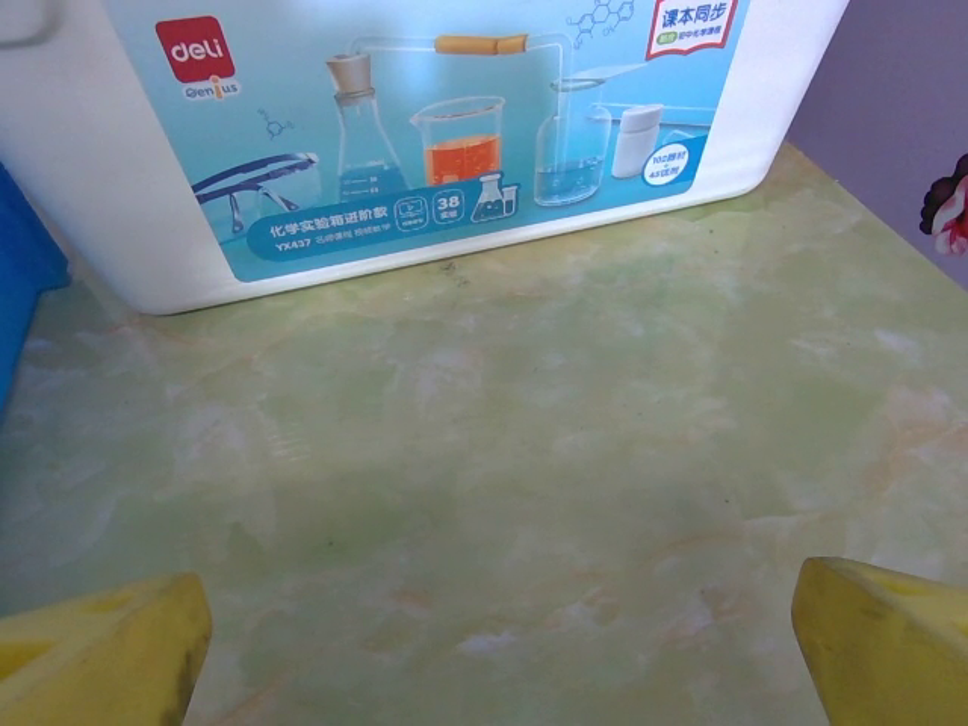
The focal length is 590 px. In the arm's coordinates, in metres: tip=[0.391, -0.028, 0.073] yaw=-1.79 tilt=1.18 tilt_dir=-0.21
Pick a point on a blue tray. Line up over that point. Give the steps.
Blue tray: pixel (32, 260)
Going straight down, the gripper lands at: (507, 696)
Error right in the image ≈ -0.179 m
Error up in the image ≈ 0.149 m
Image right, in the arm's axes = (cos(yaw), sin(yaw)) = (cos(-1.79), sin(-1.79)) = (-0.217, -0.976)
Image up, in the arm's axes = (-sin(yaw), cos(yaw)) = (0.976, -0.217)
Move = error right * image right + error up * image up = -0.179 * (-0.217, -0.976) + 0.149 * (0.976, -0.217) = (0.184, 0.142) m
Target = tip + move = (0.391, -0.028) + (0.184, 0.142) = (0.575, 0.114) m
Distance to move = sqrt(0.184^2 + 0.142^2) = 0.232 m
Lined up to begin with (within 0.02 m)? 0.232 >= 0.02, so no
